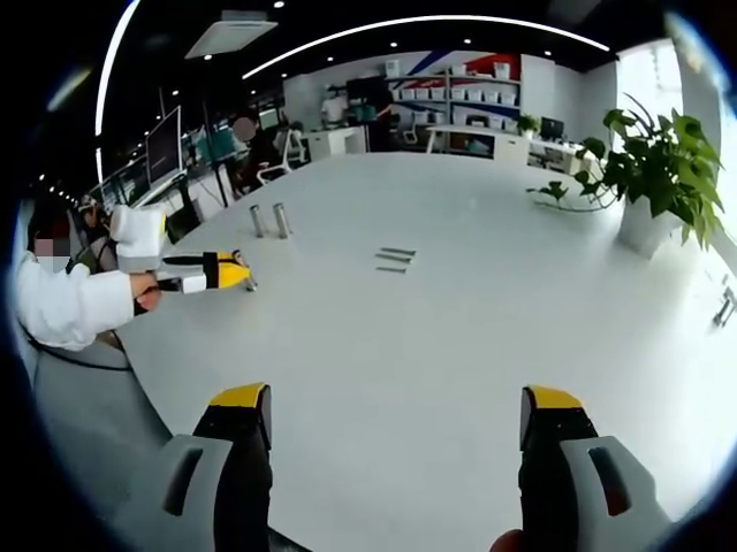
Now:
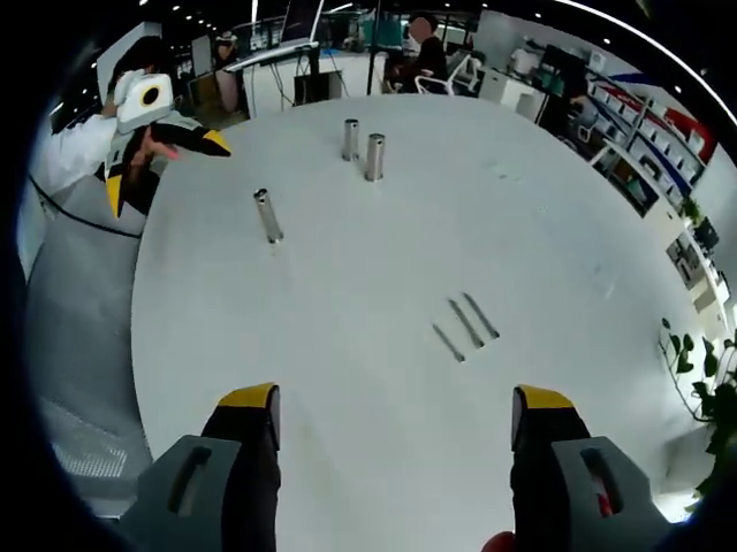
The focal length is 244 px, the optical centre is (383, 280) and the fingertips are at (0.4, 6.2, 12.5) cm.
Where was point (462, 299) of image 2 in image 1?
[384, 251]
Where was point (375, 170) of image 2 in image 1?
[286, 229]
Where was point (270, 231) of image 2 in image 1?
[247, 283]
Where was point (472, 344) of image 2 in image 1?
[404, 262]
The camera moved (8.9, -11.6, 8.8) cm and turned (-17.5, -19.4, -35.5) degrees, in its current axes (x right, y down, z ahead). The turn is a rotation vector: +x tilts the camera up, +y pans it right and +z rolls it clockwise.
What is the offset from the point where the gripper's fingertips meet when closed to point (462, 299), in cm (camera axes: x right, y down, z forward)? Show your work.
Match in image 1: (384, 251)
Lens distortion: small
With the camera's turn undone = (384, 251) rotated by (17.5, 19.4, 35.5) degrees = (514, 204)
Parallax in y = 204 − 299 = -95 px
Pixels from centre = 204 − 280 = -76 px
Depth = (focal length × move down − pixels from centre × move ahead) ÷ parallax = (244 × (-11.6) − (-76) × 8.8) ÷ (-95) = (-2830.4 − (-668.8)) ÷ (-95) = -2161.6 ÷ (-95) = 22.8 cm
Right of the camera ≈ 7.6 cm
Down from the camera ≈ 1.8 cm
From the fingertips = (right, down, depth) − fingertips = (7.6, 1.8, 22.8) − (0.4, 6.2, 12.5) = (7.2, -4.4, 10.3) cm
Between the fingers? no
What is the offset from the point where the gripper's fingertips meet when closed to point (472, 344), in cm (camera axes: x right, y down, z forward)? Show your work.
Match in image 1: (404, 262)
Lens distortion: small
With the camera's turn undone = (404, 262) rotated by (17.5, 19.4, 35.5) degrees = (526, 228)
Parallax in y = 228 − 344 = -116 px
Pixels from centre = 228 − 280 = -52 px
Depth = (focal length × move down − pixels from centre × move ahead) ÷ parallax = (244 × (-11.6) − (-52) × 8.8) ÷ (-116) = (-2830.4 − (-457.6)) ÷ (-116) = -2372.8 ÷ (-116) = 20.5 cm
Right of the camera ≈ 8.0 cm
Down from the camera ≈ 5.7 cm
From the fingertips = (right, down, depth) − fingertips = (8.0, 5.7, 20.5) − (0.4, 6.2, 12.5) = (7.6, -0.5, 8.0) cm
Between the fingers? no
